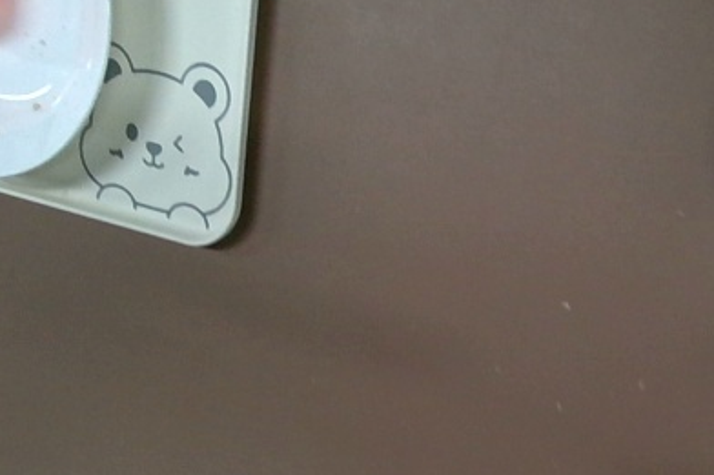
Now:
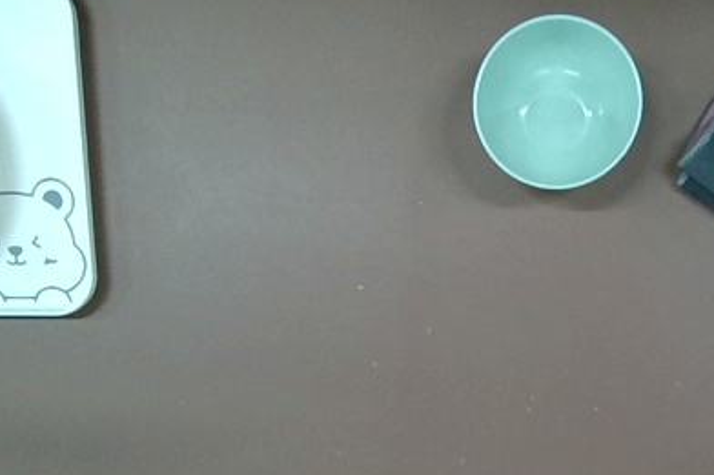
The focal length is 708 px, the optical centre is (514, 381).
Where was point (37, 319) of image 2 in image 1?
[168, 241]
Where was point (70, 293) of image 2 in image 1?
[208, 218]
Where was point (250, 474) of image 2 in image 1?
out of view
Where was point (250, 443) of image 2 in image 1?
[383, 452]
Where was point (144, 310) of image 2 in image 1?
[290, 260]
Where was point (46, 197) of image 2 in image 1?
[197, 88]
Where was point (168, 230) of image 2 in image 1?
[337, 166]
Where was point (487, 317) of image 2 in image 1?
out of view
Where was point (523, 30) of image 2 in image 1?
out of view
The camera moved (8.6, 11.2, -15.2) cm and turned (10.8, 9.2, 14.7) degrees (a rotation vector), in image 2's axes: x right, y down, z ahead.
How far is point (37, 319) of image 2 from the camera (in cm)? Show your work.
Match in image 1: (168, 241)
Lens distortion: small
With the camera's turn undone = (168, 241) rotated by (-10.8, -9.2, -14.7) degrees = (8, 484)
Shift in y = 484 - 319 = 165 px
Pixels from centre = 484 - 381 = 103 px
Depth = (focal length · move down - pixels from centre · move ahead) / shift = (708 · 11.2 - 103 · (-15.2)) / 165 = (7929.6 - (-1565.6)) / 165 = 9495.2 / 165 = 57.5 cm
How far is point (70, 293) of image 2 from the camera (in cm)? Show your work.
Match in image 1: (208, 218)
Lens distortion: small
With the camera's turn undone = (208, 218) rotated by (-10.8, -9.2, -14.7) degrees = (51, 448)
Shift in y = 448 - 293 = 155 px
Pixels from centre = 448 - 381 = 67 px
Depth = (focal length · move down - pixels from centre · move ahead) / shift = (708 · 11.2 - 67 · (-15.2)) / 155 = (7929.6 - (-1018.4)) / 155 = 8948 / 155 = 57.7 cm
